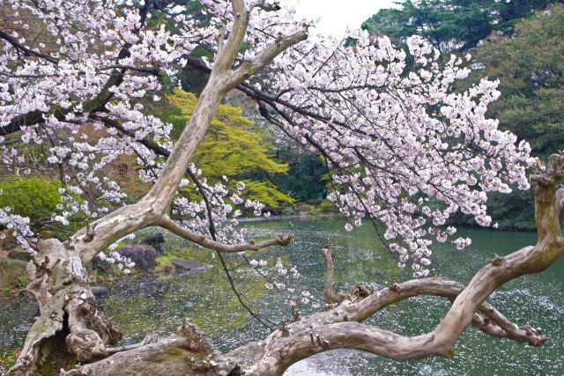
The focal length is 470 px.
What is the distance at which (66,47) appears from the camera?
6.14 meters

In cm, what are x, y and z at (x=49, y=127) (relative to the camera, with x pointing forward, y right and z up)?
(498, -248, 65)

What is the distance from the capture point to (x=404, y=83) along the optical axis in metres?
4.96

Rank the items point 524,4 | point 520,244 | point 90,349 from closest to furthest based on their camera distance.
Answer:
point 90,349
point 520,244
point 524,4

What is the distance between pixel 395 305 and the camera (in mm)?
9336

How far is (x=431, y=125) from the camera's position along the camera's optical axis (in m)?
4.97

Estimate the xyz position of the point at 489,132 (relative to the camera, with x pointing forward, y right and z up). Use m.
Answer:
(4.75, 2.11, 0.57)

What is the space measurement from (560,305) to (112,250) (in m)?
8.49

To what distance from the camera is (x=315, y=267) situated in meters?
13.1

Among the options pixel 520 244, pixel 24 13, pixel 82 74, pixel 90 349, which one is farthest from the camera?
pixel 520 244

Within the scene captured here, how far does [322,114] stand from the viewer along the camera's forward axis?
5.36 metres

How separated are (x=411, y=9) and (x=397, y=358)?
111ft

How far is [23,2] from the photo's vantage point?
638 cm

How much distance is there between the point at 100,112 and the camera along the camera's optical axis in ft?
16.1

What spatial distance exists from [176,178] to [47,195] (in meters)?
7.91

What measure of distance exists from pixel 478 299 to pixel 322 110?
3311 millimetres

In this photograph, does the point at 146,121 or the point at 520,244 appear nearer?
the point at 146,121

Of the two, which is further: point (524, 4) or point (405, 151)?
point (524, 4)

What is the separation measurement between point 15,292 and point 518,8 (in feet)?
98.3

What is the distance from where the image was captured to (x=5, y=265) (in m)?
10.3

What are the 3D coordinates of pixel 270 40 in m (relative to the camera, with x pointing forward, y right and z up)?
(5.89, -0.15, 1.86)

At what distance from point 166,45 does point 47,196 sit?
20.0ft

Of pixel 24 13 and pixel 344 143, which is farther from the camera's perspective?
pixel 24 13
